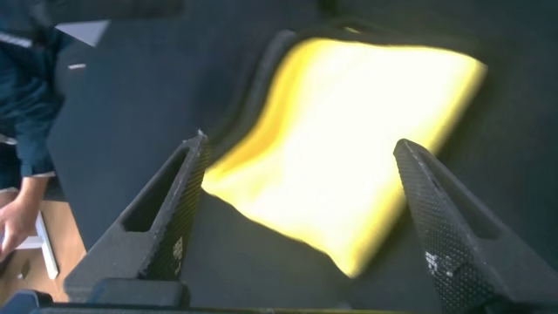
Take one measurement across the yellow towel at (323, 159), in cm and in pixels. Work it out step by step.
Actual size ≈ 15.3 cm
Opposite edges: (279, 231), (393, 46)
Size in the image = √((393 - 279)² + (231 - 46)²) = 217 px
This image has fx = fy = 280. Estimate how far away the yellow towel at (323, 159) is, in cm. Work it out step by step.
Depth = focal length × actual size / size in the image = 280 × 15.3 / 217 = 19.7 cm
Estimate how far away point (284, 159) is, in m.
0.22
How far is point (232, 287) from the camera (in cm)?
24.8
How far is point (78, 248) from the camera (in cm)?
163.7
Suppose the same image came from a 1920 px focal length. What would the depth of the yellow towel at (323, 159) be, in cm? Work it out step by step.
Depth = focal length × actual size / size in the image = 1920 × 15.3 / 217 = 135.4 cm
